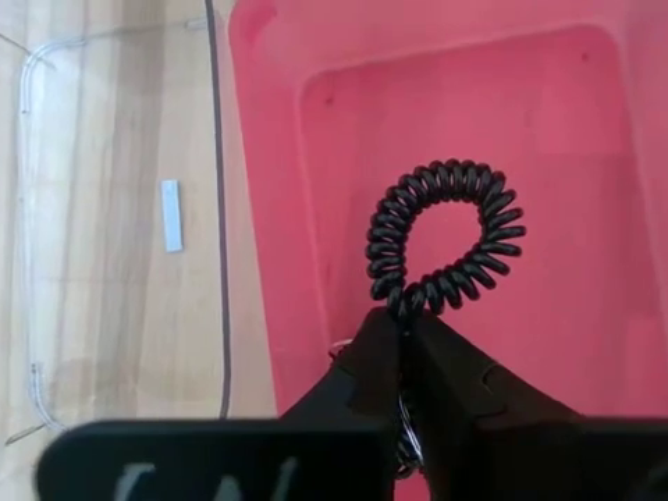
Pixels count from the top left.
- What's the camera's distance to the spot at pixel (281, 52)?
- 21.9 centimetres
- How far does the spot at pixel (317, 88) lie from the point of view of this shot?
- 24.1 centimetres
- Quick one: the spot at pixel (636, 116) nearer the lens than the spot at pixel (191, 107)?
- Yes
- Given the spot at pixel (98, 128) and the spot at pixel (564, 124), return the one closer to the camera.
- The spot at pixel (564, 124)
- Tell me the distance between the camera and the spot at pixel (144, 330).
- 25.7 centimetres
